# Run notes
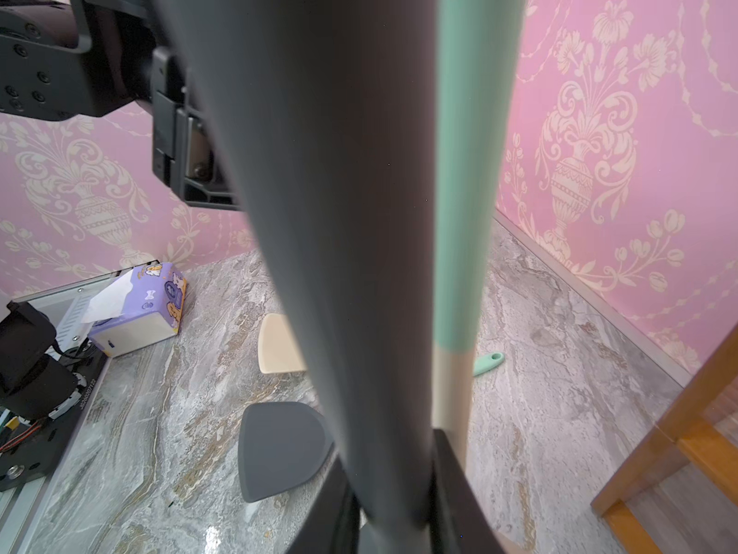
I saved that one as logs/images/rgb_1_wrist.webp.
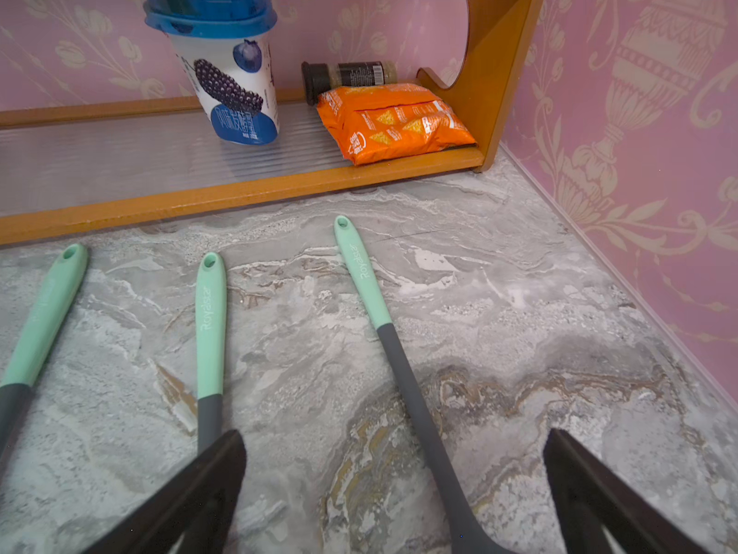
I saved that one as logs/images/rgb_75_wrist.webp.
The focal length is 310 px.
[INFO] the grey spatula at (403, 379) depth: 188 millimeters
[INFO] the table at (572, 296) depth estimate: 230 millimeters
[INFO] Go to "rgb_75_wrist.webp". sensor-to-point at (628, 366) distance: 196 millimeters
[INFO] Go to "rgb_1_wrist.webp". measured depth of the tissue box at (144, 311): 494 millimeters
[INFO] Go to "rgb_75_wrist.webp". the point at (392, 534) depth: 149 millimeters
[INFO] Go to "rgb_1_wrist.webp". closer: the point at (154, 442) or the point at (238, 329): the point at (154, 442)
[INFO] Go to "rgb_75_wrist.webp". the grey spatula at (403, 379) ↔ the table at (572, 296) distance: 149 millimeters
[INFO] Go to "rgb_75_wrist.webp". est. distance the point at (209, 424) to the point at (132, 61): 377 millimeters
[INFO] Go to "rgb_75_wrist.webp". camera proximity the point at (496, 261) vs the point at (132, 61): the point at (496, 261)
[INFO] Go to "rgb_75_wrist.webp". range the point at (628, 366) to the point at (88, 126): 544 millimeters
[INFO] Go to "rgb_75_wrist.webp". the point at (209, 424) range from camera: 169 millimeters
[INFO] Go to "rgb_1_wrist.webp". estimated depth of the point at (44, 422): 436 millimeters
